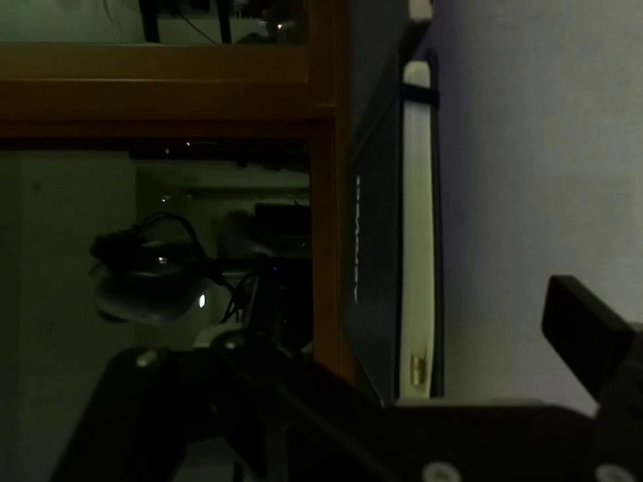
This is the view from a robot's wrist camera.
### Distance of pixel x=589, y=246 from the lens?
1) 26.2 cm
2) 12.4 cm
1) 26.2 cm

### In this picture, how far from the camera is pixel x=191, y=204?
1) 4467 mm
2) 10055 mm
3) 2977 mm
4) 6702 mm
1) 4467 mm

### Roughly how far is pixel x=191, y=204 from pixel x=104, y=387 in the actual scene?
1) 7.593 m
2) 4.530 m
2) 4.530 m

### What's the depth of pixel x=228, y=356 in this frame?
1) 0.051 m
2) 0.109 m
2) 0.109 m

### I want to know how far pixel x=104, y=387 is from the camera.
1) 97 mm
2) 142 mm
1) 97 mm

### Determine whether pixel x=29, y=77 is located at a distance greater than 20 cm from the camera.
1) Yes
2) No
1) Yes

